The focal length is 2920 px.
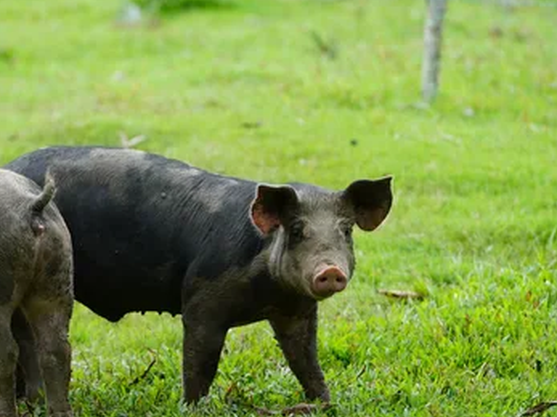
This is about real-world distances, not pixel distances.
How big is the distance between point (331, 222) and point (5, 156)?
11698mm

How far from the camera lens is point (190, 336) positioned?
45.7 ft

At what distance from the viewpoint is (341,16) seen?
34467 millimetres

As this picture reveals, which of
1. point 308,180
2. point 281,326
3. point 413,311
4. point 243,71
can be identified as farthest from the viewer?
point 243,71

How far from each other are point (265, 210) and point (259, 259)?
0.57m

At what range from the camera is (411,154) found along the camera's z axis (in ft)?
76.7

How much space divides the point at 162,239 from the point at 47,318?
2.59ft

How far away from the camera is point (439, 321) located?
16.3 metres

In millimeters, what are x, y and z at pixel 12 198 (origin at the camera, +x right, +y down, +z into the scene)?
(-1212, -48, 13282)

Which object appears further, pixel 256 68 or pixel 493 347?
pixel 256 68

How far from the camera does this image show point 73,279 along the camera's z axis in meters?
14.1

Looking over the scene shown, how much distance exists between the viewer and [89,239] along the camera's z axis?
14.4m

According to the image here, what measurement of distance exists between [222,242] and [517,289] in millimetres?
3847

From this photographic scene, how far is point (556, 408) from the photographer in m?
14.0

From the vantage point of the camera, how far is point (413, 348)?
15.8 m

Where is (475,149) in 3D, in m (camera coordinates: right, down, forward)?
(1.58, -0.47, 23.55)

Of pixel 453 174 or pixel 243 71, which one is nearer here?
pixel 453 174

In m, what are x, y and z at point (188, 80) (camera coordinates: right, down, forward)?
(-0.89, -1.26, 28.97)

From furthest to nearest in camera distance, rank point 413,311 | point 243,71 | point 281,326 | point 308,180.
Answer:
point 243,71 → point 308,180 → point 413,311 → point 281,326

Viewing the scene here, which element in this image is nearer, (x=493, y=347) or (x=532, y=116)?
(x=493, y=347)

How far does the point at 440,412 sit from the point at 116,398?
202cm

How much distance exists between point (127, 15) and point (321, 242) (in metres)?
22.2

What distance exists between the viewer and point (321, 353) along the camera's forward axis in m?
16.1
